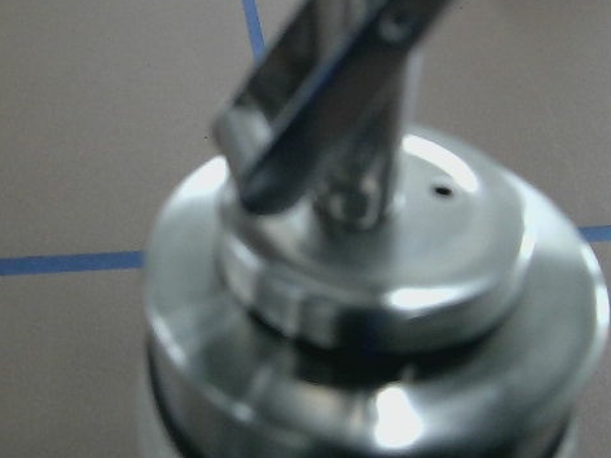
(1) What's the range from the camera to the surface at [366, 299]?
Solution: 0.127 m
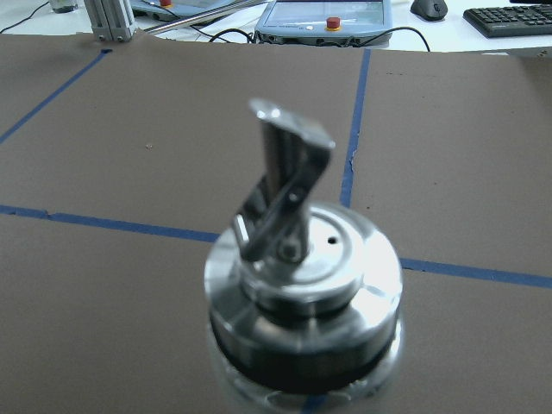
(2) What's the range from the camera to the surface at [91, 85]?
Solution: 0.545 m
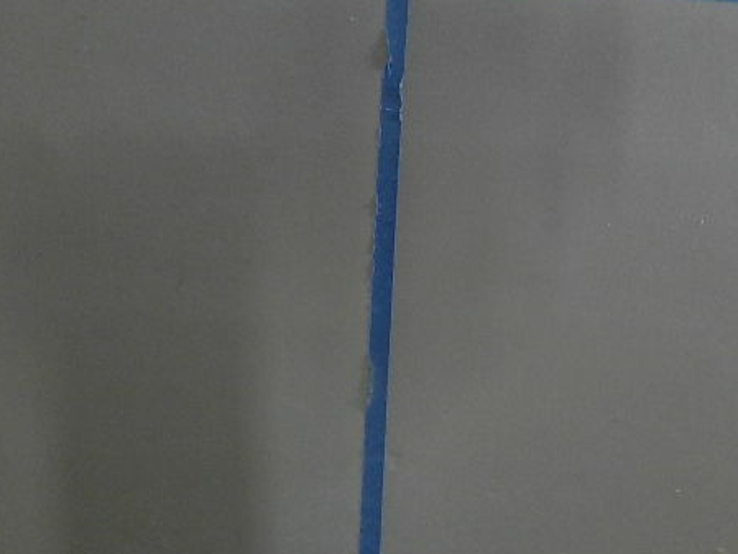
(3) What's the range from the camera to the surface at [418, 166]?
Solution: 0.350 m
